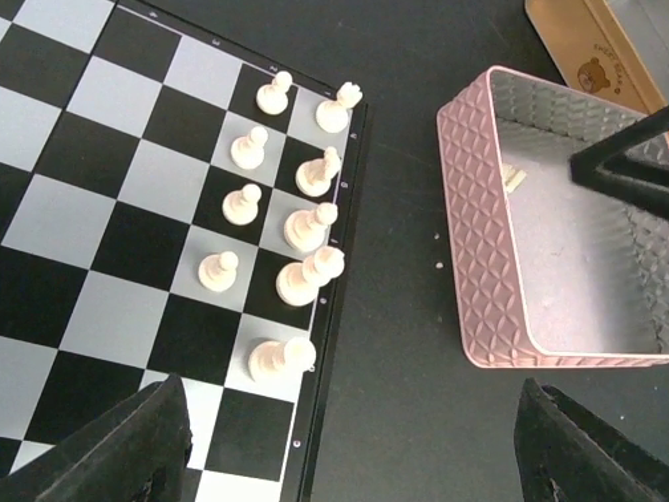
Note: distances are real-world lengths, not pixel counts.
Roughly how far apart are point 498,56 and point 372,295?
22.8 cm

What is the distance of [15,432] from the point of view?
0.182 meters

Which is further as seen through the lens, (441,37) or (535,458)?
(441,37)

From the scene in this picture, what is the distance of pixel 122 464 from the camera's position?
0.072 m

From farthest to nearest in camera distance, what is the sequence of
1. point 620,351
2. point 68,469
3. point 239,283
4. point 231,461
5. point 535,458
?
point 620,351, point 239,283, point 231,461, point 535,458, point 68,469

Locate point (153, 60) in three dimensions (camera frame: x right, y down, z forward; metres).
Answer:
(-0.086, -0.090, 0.245)

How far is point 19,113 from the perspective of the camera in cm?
21.2

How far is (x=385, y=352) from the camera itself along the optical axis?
270 millimetres

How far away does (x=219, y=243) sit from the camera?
23.2cm

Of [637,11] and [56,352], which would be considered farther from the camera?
[637,11]

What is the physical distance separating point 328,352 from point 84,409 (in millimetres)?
100

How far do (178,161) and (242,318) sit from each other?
0.249 feet

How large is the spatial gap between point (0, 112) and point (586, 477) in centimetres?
23.5

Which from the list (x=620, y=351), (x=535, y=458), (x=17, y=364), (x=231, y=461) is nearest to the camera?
(x=535, y=458)

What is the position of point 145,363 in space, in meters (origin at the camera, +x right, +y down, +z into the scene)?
(-0.073, 0.043, 0.205)

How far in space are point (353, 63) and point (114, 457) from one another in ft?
0.956

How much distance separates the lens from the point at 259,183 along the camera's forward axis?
0.816 feet

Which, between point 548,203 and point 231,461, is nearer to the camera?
point 231,461

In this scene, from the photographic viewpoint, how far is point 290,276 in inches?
9.10

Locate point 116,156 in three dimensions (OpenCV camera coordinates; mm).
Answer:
(-93, -41, 224)

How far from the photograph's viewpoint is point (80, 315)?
200mm

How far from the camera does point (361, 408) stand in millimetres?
255

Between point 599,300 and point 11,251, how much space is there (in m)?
0.337
